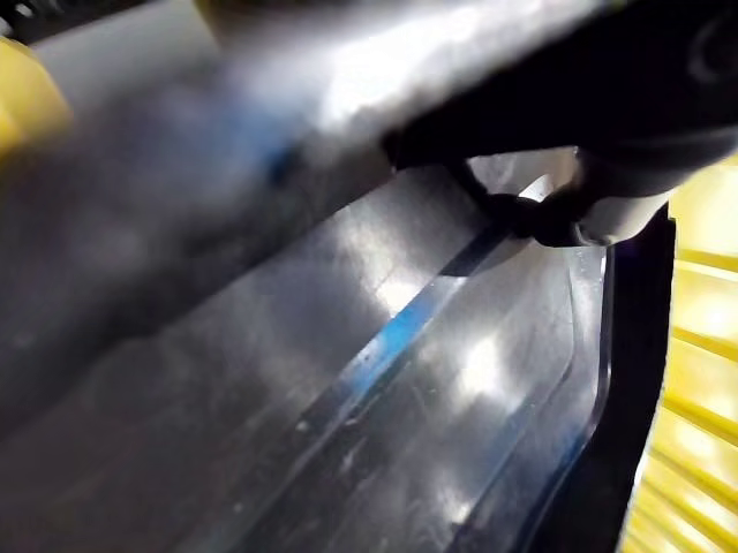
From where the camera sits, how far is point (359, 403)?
3.43 inches

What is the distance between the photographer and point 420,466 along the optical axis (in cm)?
10.3

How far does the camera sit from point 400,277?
90 mm

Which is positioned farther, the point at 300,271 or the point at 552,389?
the point at 552,389

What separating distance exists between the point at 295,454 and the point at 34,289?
0.175 feet

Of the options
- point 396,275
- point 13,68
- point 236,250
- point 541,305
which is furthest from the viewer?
point 541,305

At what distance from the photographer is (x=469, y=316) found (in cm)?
11.1

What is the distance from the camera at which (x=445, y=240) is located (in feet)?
0.327

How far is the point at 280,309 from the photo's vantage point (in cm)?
6.9

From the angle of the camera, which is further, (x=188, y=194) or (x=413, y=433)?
(x=413, y=433)

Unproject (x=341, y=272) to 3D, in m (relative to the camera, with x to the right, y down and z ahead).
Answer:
(-0.008, -0.005, 0.077)

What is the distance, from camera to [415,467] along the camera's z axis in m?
0.101

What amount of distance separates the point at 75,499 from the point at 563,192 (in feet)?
0.358

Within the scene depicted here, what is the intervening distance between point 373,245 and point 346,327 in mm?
20

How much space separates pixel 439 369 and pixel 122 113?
8.9 cm

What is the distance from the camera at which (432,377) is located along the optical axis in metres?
0.103

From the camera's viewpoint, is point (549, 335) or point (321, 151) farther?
point (549, 335)

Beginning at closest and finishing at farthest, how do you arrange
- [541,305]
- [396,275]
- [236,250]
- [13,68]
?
[13,68]
[236,250]
[396,275]
[541,305]

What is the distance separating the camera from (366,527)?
9.2cm

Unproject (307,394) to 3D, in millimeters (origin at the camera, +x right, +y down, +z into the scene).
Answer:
(-15, 20, 76)

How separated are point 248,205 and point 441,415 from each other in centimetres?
7.9

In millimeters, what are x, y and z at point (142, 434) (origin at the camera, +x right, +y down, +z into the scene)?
(-37, 21, 56)

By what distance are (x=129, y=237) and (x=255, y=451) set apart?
4.4 centimetres
